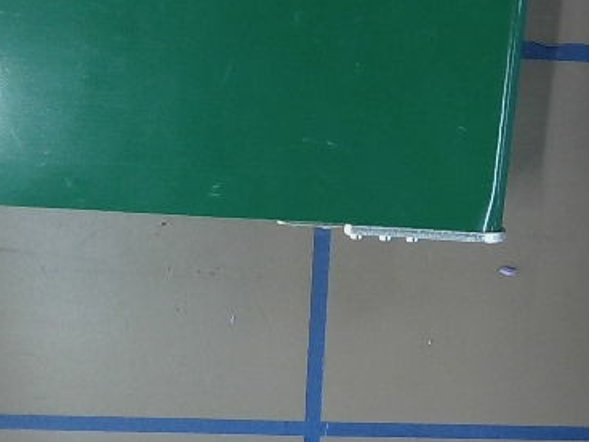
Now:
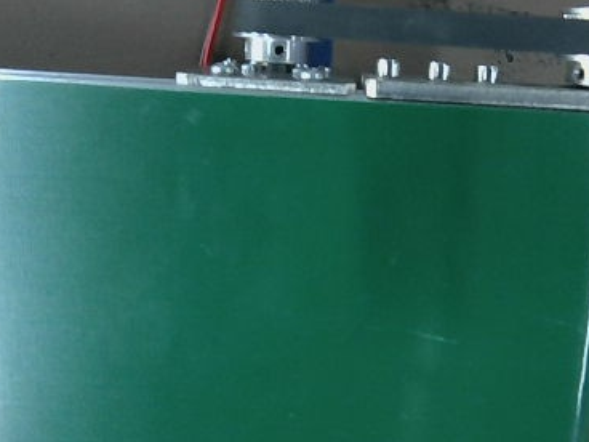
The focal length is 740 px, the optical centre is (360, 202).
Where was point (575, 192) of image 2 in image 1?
out of view
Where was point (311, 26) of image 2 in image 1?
out of view
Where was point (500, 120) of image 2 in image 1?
out of view
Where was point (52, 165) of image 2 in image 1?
out of view
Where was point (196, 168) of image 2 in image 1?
out of view
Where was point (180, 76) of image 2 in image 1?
out of view
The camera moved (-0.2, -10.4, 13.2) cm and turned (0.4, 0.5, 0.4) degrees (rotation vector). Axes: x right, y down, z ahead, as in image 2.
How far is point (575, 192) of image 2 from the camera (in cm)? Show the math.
In image 1: out of view, so can't triangulate
Estimated depth: about 21.3 cm
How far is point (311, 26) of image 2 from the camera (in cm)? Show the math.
In image 1: out of view, so can't triangulate
Estimated depth: about 21.8 cm
